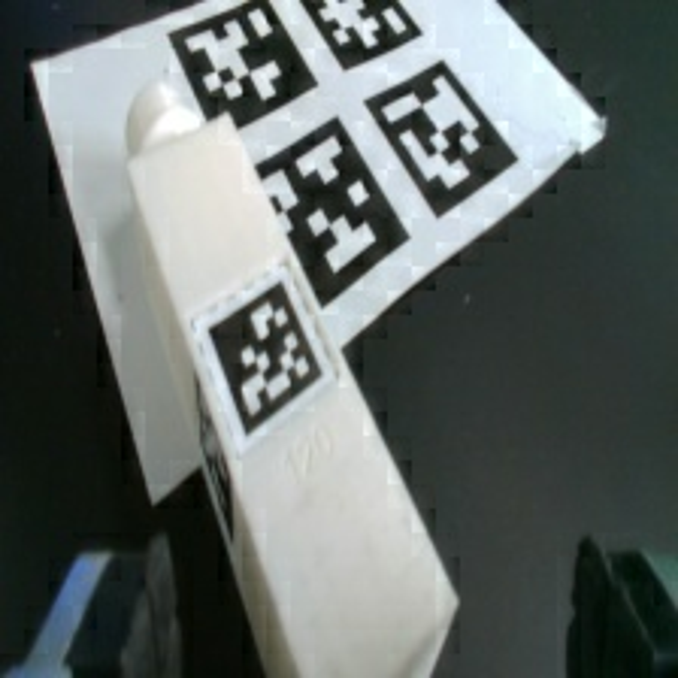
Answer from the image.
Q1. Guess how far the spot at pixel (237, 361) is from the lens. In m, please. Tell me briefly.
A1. It's 0.11 metres away.

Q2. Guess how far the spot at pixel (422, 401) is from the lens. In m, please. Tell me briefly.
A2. It's 0.15 metres away.

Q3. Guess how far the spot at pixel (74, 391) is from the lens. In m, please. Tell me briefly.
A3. It's 0.14 metres away.

